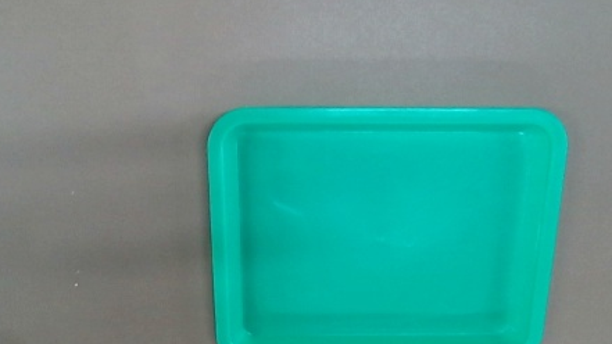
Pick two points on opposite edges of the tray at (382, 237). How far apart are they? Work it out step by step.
Real size ≈ 33.3 cm
Edge pixels: (213, 238), (554, 238)
Size in the image = 554 - 213 = 341 px
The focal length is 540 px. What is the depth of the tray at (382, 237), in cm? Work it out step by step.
Depth = focal length · real size / size in the image = 540 · 33.3 / 341 = 52.7 cm
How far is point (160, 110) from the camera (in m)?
0.508
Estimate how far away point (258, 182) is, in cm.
52.7
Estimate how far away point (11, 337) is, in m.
0.572
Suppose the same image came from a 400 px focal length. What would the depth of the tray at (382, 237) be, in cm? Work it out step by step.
Depth = focal length · real size / size in the image = 400 · 33.3 / 341 = 39.1 cm
